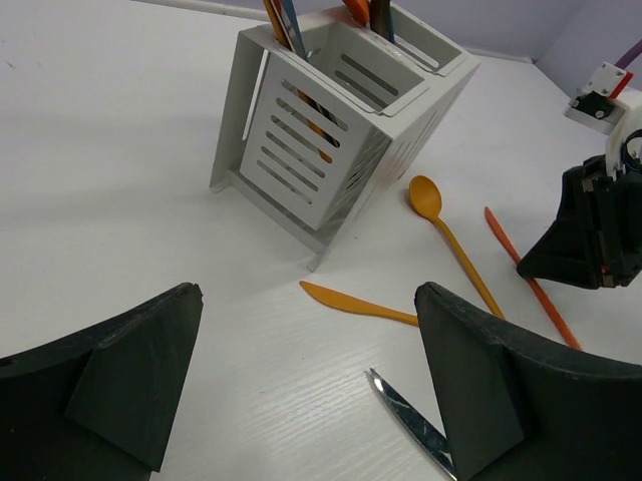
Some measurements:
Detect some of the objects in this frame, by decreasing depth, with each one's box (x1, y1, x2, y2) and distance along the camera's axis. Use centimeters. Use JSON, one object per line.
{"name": "orange utensil", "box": [409, 175, 506, 319], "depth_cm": 38.8}
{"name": "orange knife", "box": [299, 281, 418, 327], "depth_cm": 28.9}
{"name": "white utensil holder", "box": [211, 5, 478, 271], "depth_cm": 24.4}
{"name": "blue utensil", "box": [280, 0, 307, 61], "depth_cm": 21.6}

